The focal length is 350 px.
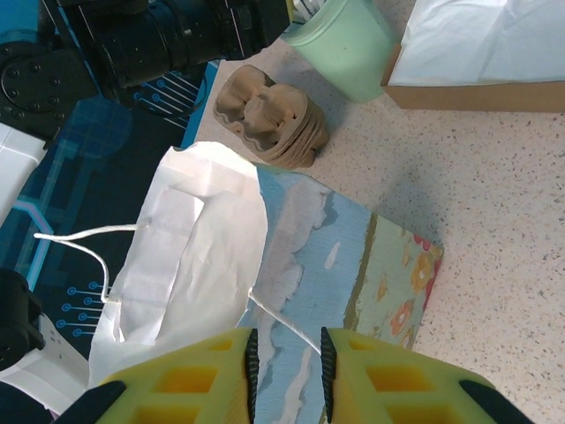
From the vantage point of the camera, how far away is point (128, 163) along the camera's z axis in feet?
2.65

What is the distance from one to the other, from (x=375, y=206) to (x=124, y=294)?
30.2 centimetres

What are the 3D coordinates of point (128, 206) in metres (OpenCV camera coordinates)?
(-0.369, -0.022, 0.818)

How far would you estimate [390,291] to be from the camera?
11.62 inches

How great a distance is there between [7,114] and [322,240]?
9.63 inches

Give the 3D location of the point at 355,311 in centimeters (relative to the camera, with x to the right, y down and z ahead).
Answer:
(5.5, 7.4, 26.6)

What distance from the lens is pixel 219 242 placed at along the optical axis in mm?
325

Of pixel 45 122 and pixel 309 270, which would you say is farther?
pixel 45 122

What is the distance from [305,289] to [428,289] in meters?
0.18

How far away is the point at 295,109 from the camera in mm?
487

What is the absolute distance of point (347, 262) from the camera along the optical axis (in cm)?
25.2

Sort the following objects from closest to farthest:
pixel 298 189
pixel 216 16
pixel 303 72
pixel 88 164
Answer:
pixel 298 189
pixel 216 16
pixel 303 72
pixel 88 164

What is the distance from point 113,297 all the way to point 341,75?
0.37 meters

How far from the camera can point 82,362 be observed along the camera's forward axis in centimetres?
43.6

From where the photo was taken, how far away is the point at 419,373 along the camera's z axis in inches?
2.59

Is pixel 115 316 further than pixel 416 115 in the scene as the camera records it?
No

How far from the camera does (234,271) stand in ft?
1.12

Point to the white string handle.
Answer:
(282, 319)
